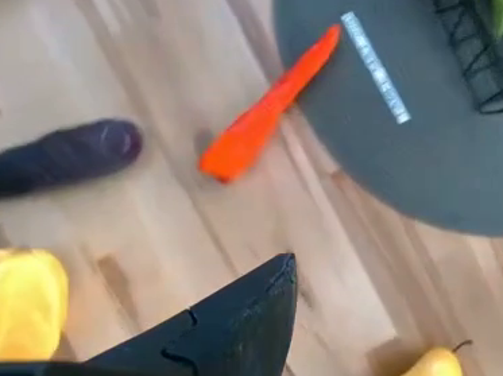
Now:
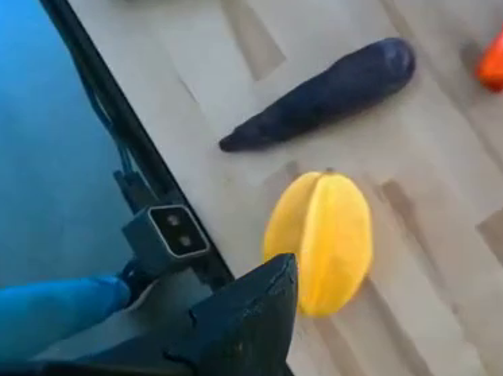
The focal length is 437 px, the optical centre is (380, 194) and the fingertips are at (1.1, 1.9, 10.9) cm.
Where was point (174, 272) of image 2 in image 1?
out of view
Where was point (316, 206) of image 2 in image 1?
out of view
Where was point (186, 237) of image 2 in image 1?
out of view
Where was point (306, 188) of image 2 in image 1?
out of view
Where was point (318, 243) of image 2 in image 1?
out of view
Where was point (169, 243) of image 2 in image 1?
out of view
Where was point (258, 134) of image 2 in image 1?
out of view
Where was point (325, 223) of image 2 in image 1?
out of view
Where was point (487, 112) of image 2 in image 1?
[213, 198]
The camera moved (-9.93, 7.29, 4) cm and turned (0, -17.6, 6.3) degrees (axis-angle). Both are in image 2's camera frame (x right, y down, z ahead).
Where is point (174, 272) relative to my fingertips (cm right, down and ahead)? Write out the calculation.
Match in image 1: out of view, so can't triangulate
Depth ≈ 31.8 cm
Right of the camera ≈ -15.1 cm
Down from the camera ≈ 5.8 cm
From the fingertips = (right, down, depth) − fingertips = (-15.1, 5.8, 31.8) − (1.1, 1.9, 10.9) = (-16.2, 3.9, 20.9) cm
Between the fingers? no
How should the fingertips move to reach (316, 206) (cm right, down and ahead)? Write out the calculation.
Match in image 1: out of view, so can't triangulate
Depth ≈ 27.8 cm
Right of the camera = (x − centre x) × depth ÷ focal length = (316 − 380) × 27.8 ÷ 437 = -4.1 cm
Down from the camera = (y − centre y) × depth ÷ focal length = (206 − 194) × 27.8 ÷ 437 = 0.8 cm
From the fingertips = (right, down, depth) − fingertips = (-4.1, 0.8, 27.8) − (1.1, 1.9, 10.9) = (-5.2, -1.1, 16.9) cm
Between the fingers? no
